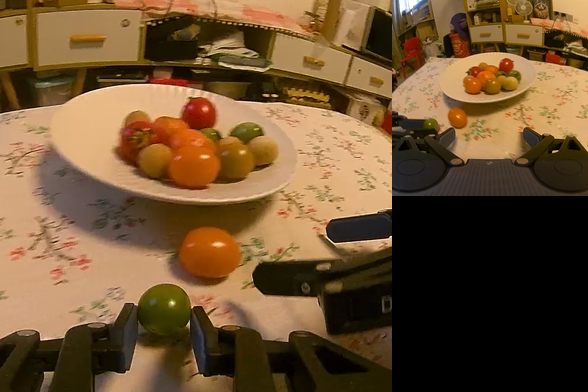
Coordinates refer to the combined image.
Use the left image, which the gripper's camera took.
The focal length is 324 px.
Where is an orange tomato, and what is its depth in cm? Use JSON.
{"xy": [210, 251], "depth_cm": 18.9}
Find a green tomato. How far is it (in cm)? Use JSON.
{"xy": [164, 308], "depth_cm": 14.5}
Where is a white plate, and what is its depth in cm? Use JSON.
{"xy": [95, 115], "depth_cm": 28.4}
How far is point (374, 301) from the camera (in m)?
0.098
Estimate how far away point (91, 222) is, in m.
0.226
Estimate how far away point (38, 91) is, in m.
1.044
